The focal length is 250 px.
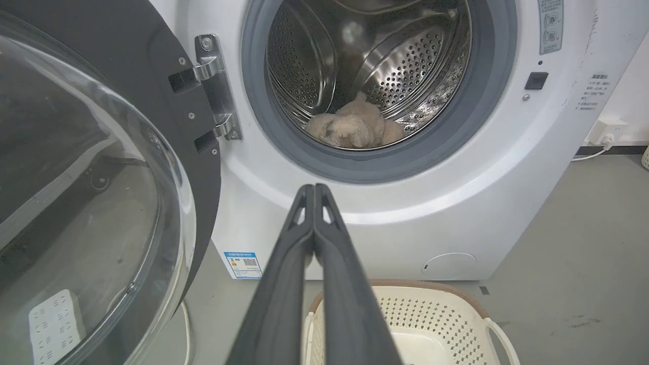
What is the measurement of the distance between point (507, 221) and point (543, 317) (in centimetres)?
28.9

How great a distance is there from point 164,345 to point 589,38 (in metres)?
0.858

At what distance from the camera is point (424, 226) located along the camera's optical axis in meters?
0.446

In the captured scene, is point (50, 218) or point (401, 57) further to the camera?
point (401, 57)

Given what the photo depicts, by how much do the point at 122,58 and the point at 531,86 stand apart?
449 mm

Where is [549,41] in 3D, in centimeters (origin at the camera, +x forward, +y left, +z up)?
(27.3, -26.7, 15.8)

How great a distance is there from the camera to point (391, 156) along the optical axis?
428mm

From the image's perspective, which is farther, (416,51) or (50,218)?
(416,51)

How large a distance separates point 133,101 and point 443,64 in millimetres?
656

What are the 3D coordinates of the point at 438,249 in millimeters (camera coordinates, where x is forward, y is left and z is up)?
(488, -233, -147)

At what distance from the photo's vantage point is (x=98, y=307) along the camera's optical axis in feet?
0.797

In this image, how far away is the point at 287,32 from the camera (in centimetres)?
60.0

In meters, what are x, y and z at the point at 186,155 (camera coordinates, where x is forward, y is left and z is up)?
(0.282, 0.154, 0.023)

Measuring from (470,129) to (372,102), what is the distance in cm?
38.8

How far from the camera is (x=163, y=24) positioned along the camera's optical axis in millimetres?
225

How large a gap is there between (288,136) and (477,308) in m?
0.416

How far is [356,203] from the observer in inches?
17.47

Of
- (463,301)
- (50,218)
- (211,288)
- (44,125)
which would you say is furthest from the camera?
(211,288)

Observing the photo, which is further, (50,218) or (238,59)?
(238,59)

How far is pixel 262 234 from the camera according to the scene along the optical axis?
48.3cm

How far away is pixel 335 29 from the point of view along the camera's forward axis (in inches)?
23.70

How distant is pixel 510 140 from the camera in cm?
35.3

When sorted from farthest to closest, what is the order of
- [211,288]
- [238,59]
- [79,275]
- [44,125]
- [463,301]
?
[211,288]
[463,301]
[238,59]
[79,275]
[44,125]
